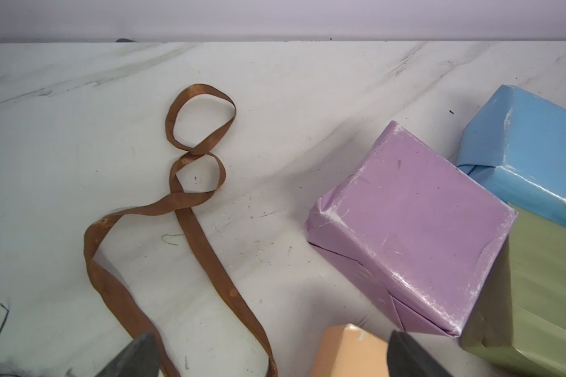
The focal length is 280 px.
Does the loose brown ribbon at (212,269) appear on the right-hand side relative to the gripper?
no
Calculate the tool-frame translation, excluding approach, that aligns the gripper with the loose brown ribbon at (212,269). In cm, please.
It's 6.5 cm left and 10.4 cm down in the gripper's frame.
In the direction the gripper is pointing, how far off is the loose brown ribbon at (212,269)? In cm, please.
Roughly 15.3 cm ahead of the tips.
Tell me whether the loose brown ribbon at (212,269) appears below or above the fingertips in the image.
In the image, the loose brown ribbon at (212,269) is above the fingertips.
